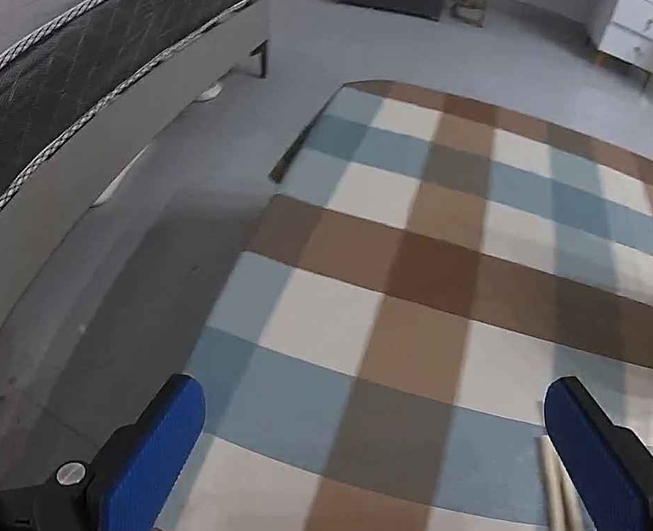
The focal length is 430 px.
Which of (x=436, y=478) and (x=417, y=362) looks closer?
(x=436, y=478)

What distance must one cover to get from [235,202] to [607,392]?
72.7 cm

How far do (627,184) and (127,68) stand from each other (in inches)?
30.33

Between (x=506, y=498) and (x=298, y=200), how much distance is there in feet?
0.85

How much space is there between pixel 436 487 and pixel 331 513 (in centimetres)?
5.9

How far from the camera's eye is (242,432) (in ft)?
0.74

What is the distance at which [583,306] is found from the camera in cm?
28.5

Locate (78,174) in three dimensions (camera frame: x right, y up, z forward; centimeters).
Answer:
(-39.8, 14.2, 59.5)

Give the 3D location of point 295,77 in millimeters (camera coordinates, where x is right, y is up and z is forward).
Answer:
(-99, 537, 1158)

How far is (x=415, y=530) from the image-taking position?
0.636 feet

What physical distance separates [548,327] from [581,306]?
40mm

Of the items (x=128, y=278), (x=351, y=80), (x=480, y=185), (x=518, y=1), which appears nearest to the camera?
(x=480, y=185)

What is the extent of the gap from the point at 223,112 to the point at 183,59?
0.27 metres

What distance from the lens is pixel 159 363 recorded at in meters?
0.61

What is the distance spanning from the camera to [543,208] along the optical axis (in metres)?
0.35

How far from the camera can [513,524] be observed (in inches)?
7.56

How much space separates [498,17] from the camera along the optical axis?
1658 mm

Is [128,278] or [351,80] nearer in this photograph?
[128,278]

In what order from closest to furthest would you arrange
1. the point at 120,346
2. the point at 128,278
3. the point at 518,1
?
the point at 120,346 < the point at 128,278 < the point at 518,1

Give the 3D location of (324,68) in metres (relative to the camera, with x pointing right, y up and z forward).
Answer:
(-0.018, 0.588, 1.201)

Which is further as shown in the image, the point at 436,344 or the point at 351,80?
the point at 351,80

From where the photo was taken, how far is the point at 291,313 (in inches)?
10.89

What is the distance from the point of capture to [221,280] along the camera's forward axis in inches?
28.05
